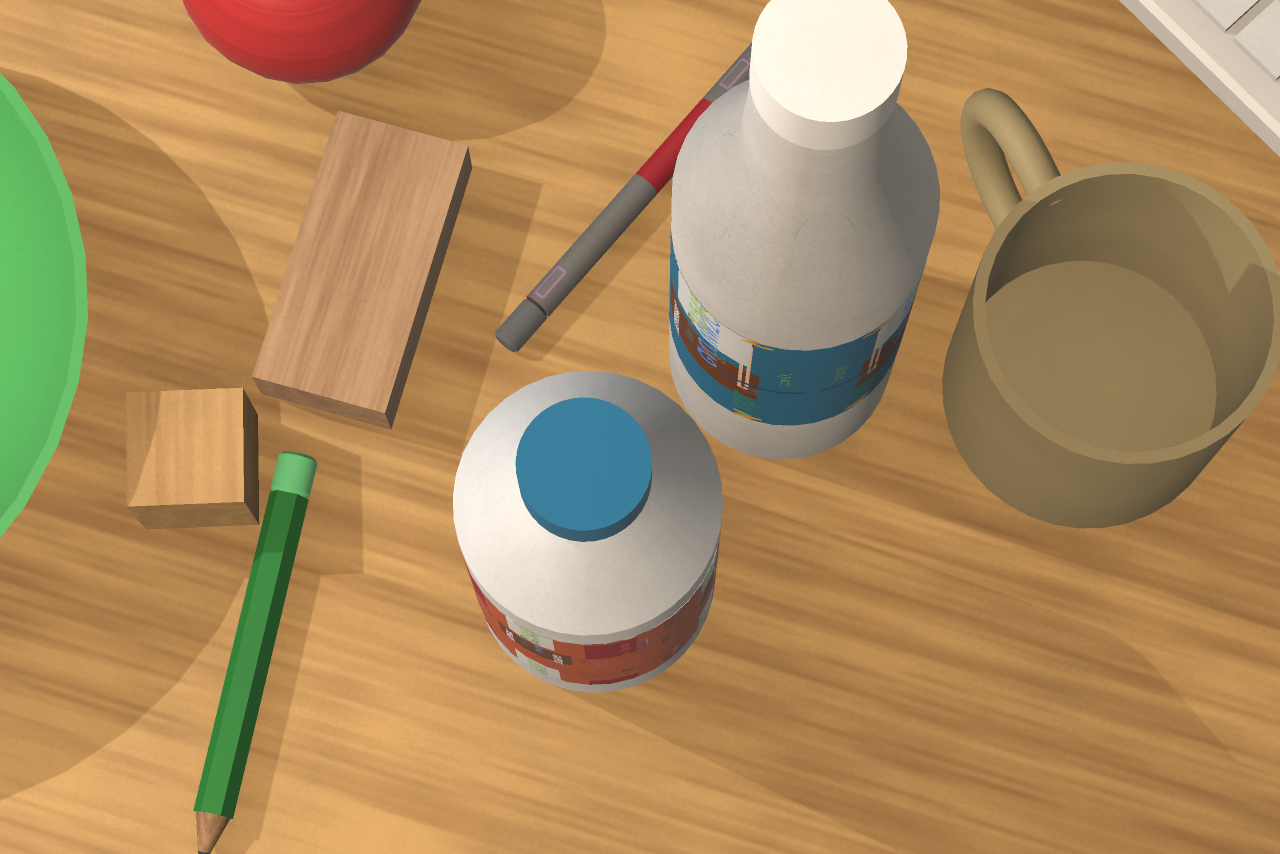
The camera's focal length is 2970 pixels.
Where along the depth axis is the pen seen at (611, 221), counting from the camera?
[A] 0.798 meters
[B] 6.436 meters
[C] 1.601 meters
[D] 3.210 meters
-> A
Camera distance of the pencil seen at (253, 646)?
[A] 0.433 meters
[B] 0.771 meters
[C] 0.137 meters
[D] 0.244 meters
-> B
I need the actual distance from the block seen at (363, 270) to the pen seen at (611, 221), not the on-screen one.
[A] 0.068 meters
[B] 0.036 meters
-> A
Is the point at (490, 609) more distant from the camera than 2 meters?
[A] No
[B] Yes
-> A
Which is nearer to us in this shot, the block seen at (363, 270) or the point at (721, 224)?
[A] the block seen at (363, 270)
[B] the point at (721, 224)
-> B
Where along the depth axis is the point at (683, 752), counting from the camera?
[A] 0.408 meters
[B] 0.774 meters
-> B
